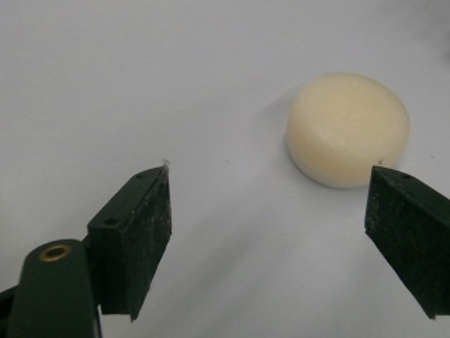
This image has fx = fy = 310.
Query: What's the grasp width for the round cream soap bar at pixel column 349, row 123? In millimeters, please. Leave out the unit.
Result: 61
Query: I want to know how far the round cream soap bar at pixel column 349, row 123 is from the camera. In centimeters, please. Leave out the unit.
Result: 16.0
